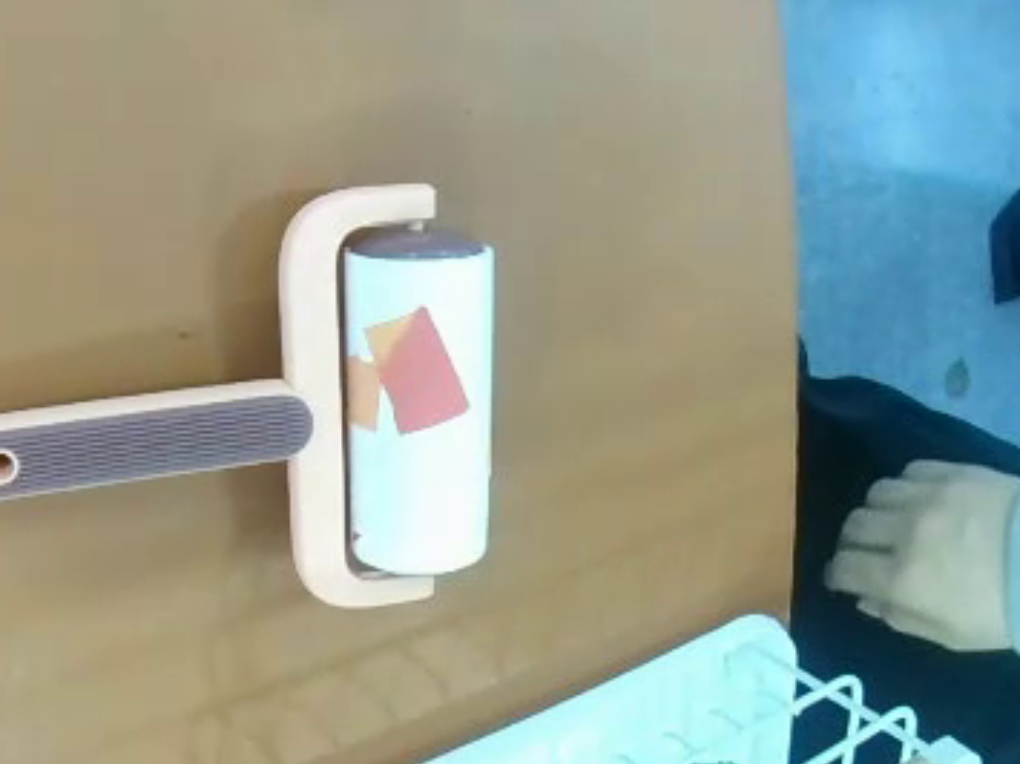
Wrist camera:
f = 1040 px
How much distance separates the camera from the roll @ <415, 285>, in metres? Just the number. 0.28
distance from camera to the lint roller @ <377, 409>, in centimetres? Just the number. 30
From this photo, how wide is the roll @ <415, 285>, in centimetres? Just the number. 4
